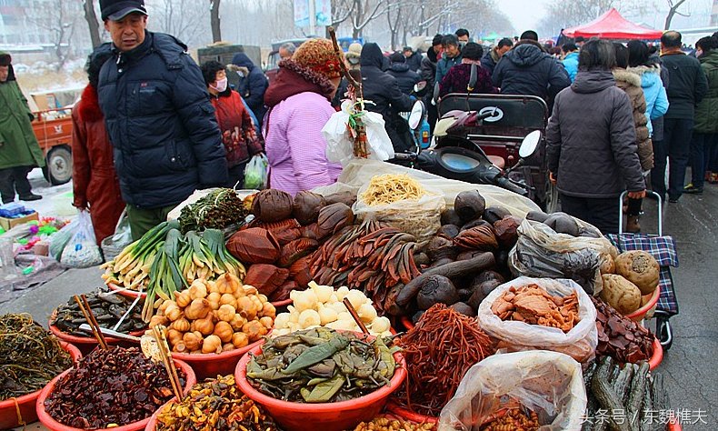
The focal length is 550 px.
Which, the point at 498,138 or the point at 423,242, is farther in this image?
the point at 498,138

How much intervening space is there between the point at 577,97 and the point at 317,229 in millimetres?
2777

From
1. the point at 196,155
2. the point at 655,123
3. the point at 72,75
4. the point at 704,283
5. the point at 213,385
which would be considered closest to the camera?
the point at 213,385

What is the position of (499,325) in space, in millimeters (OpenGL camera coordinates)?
(544, -424, -2123)

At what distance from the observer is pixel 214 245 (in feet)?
9.90

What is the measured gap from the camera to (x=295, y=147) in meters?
4.08

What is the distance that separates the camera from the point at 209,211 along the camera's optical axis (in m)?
3.28

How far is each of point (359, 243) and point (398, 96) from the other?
4.63 m

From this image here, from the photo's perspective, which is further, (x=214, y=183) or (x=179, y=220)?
(x=214, y=183)

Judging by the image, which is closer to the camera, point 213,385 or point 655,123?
point 213,385

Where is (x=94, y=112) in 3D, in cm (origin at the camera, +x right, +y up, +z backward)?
(-219, 85, -452)

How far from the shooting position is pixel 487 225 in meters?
2.95

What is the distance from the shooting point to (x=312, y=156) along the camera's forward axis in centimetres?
409

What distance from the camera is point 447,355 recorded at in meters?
2.04

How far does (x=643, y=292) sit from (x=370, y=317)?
146 centimetres

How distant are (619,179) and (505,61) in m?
3.74

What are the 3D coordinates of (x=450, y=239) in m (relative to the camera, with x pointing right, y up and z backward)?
(0.50, -0.13, -3.00)

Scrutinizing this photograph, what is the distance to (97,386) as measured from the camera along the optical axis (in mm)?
2096

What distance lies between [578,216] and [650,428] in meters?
3.53

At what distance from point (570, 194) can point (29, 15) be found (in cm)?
4053

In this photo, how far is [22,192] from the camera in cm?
899

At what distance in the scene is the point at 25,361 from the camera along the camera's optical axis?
235 centimetres

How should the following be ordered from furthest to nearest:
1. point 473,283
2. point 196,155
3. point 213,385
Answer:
point 196,155 > point 473,283 > point 213,385
